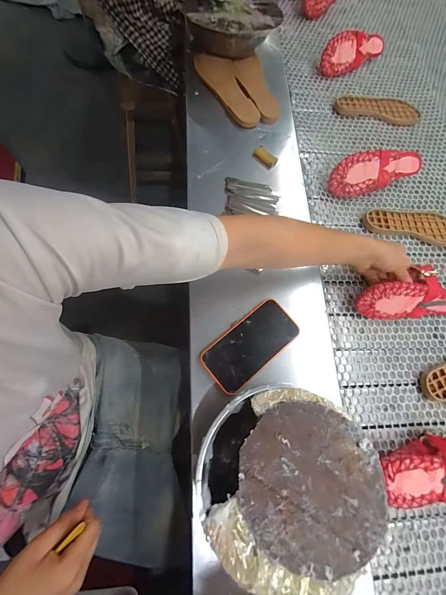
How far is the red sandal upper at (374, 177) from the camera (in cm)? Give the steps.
Edges: (327, 187), (420, 155)
Physical size across the line of sight ≈ 21.6 cm
Apparent size = √((420 − 327)² + (187 − 155)²) = 98 px
Focal length ≈ 260 px
Depth = focal length × physical size / apparent size = 260 × 21.6 / 98 = 57.3 cm
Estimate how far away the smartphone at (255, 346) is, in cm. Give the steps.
Edges: (212, 378), (287, 314)
Physical size across the line of sight ≈ 16.2 cm
Apparent size = √((287 − 212)² + (378 − 314)²) = 99 px
Depth = focal length × physical size / apparent size = 260 × 16.2 / 99 = 42.5 cm
